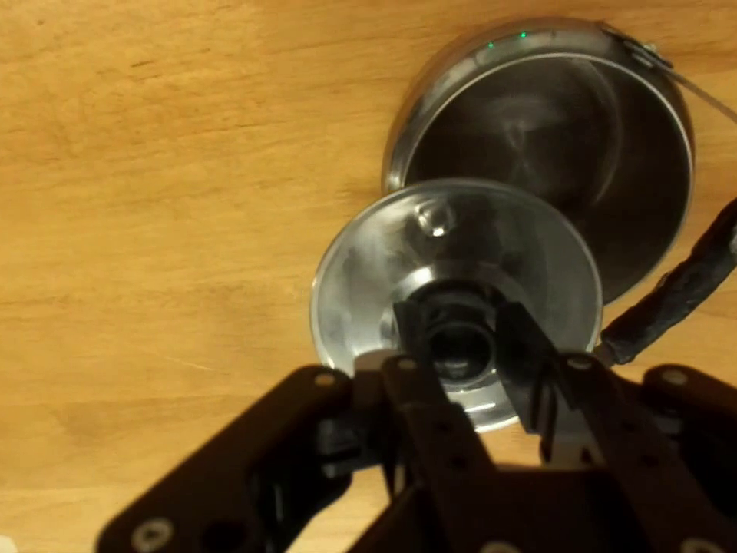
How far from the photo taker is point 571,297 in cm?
18.0

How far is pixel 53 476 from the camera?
39.6 centimetres

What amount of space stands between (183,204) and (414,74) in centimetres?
13.1

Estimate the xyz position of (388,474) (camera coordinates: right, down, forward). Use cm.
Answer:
(0.4, 4.2, 11.8)

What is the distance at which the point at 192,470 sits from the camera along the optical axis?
91 millimetres

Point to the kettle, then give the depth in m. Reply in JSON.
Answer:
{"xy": [548, 131], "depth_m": 0.240}

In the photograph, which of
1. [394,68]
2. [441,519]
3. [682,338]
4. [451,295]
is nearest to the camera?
[441,519]

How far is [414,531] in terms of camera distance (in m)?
0.08

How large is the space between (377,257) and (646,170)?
0.12 metres

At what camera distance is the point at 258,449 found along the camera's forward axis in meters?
0.10

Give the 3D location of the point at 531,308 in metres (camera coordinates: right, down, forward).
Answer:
(0.052, 0.010, 0.180)

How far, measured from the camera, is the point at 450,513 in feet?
0.24

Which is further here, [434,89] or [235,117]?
[235,117]

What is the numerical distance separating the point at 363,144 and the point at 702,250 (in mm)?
145

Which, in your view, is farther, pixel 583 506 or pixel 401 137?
pixel 401 137

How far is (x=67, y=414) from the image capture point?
0.37 m

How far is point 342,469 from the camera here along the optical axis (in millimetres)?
119

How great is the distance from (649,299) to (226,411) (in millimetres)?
250

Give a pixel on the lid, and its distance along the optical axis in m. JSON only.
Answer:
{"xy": [364, 268], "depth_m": 0.180}
